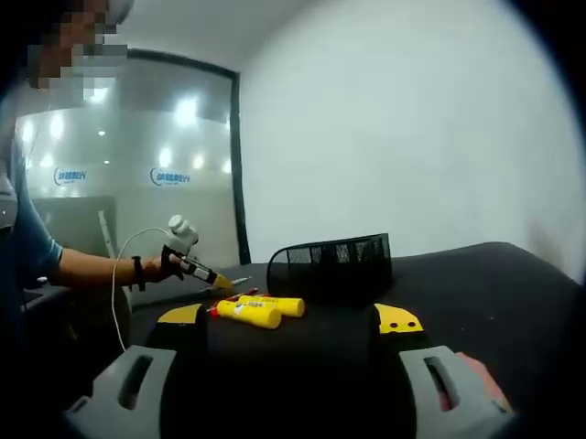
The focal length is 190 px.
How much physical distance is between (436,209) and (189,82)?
1653 millimetres

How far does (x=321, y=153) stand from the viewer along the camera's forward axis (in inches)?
30.68

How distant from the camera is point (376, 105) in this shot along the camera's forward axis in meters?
0.590

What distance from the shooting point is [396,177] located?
1.857 feet

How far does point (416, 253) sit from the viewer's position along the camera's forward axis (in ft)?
1.711

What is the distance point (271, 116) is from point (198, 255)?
0.898 meters

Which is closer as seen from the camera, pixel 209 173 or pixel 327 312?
pixel 327 312

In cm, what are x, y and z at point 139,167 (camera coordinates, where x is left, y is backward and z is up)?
(82.4, -78.9, 27.6)

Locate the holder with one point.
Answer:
(331, 265)

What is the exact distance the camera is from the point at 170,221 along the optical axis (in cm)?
35.6

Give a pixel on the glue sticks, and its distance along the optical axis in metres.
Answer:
[256, 309], 0.238 metres

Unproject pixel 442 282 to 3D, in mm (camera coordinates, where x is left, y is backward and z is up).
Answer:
(-252, -236, -106)

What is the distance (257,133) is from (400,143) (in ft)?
2.769

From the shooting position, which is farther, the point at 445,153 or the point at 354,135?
the point at 354,135

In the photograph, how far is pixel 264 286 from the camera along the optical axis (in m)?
0.476

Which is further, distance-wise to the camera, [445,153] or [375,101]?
[375,101]

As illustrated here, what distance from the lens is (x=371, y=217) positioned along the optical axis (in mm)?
637

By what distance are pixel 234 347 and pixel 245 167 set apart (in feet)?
3.736

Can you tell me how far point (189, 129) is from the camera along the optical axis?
40.21 inches
